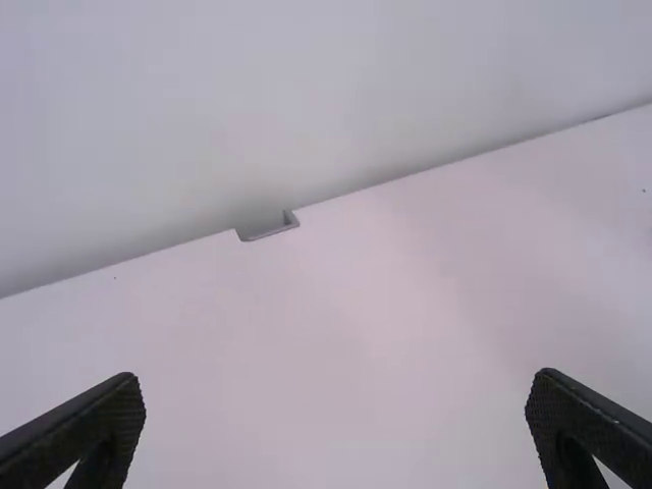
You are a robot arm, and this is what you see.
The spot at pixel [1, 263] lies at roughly 36.7 centimetres from the camera.
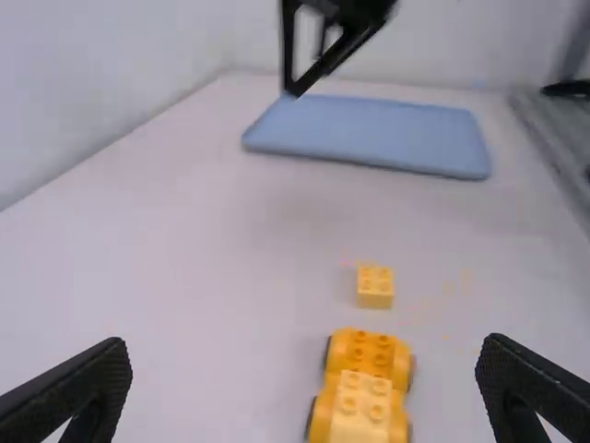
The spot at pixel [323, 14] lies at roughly 23.0 centimetres from the camera.
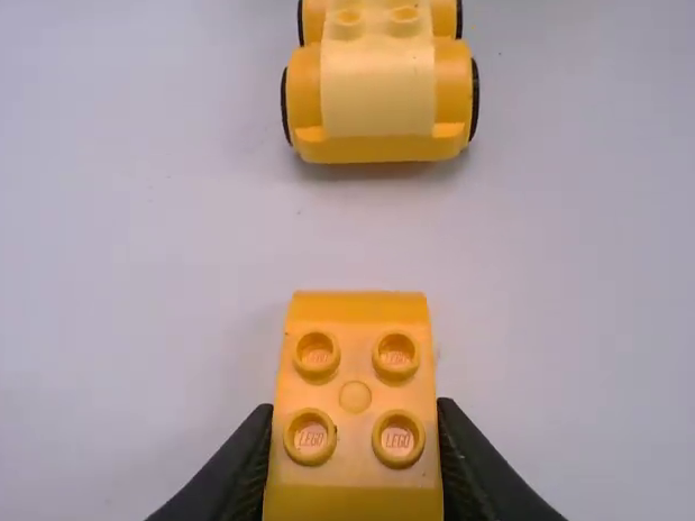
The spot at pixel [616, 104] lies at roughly 15.9 centimetres from the camera.
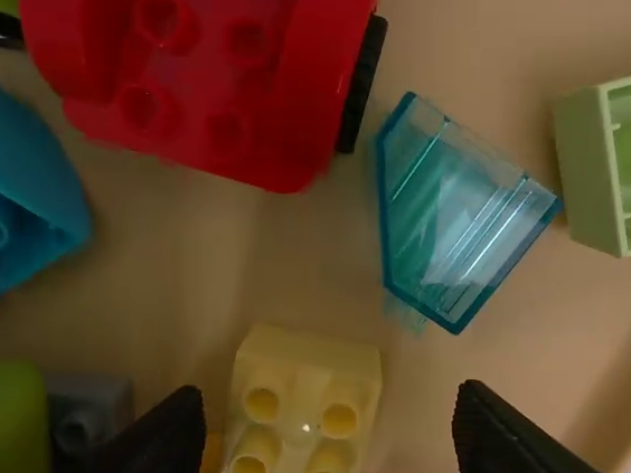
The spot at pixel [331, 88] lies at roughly 7.3 centimetres from the camera.
